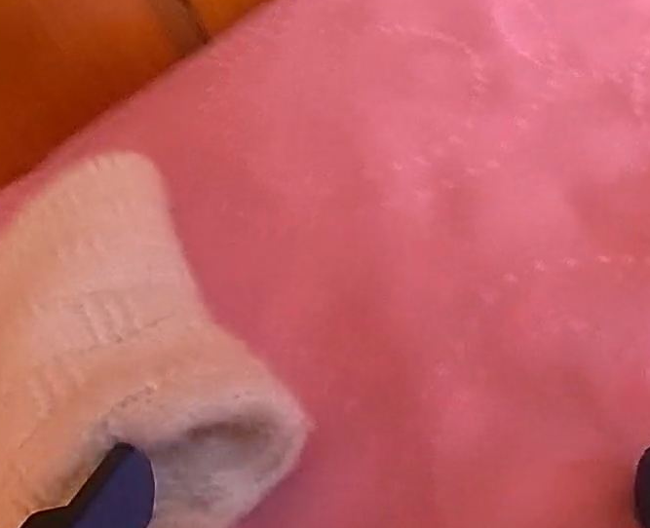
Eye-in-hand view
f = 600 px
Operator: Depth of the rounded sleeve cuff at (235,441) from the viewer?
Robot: Roughly 11.5 centimeters.
